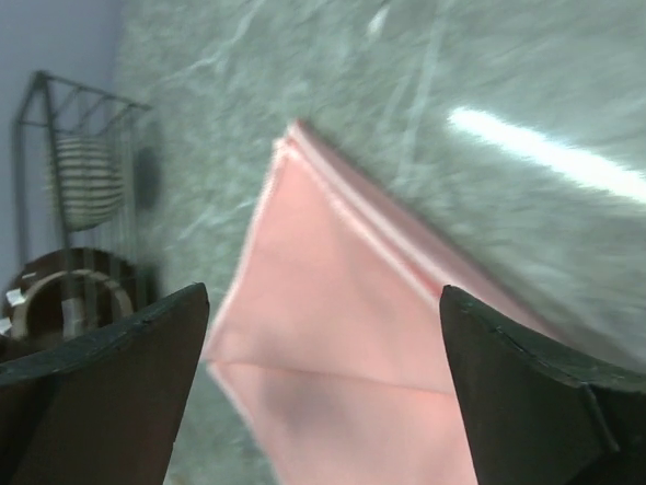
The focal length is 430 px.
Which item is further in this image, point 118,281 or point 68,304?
point 118,281

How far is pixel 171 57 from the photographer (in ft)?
1.55

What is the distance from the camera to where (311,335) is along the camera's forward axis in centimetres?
30.1

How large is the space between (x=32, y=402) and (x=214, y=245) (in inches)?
13.72

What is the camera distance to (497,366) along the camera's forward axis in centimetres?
9.5

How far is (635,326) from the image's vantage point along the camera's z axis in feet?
0.51

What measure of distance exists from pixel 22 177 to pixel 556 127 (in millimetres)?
737

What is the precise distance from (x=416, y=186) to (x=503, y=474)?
160mm

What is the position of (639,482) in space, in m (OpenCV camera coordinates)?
(0.041, 0.031, 0.054)

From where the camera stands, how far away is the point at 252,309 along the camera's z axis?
0.36 metres

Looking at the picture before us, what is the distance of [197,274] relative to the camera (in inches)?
17.34

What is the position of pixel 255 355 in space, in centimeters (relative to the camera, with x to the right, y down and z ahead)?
(-5.5, 9.3, 35.7)

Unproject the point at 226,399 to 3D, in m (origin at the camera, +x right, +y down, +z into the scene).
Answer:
(-0.090, 0.146, 0.403)

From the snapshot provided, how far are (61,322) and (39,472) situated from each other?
47.9 cm

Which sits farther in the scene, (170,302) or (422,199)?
(422,199)

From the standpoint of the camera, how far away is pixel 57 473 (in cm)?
7.4

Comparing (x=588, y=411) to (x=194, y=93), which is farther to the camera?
(x=194, y=93)

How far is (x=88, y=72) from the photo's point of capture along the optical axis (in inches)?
25.27

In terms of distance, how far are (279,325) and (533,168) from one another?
0.22m

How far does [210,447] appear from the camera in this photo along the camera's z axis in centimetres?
43.3

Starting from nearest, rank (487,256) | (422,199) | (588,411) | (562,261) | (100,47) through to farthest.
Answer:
(588,411) → (562,261) → (487,256) → (422,199) → (100,47)

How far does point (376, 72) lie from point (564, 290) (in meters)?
0.16

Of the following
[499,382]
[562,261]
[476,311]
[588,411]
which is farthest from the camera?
[562,261]
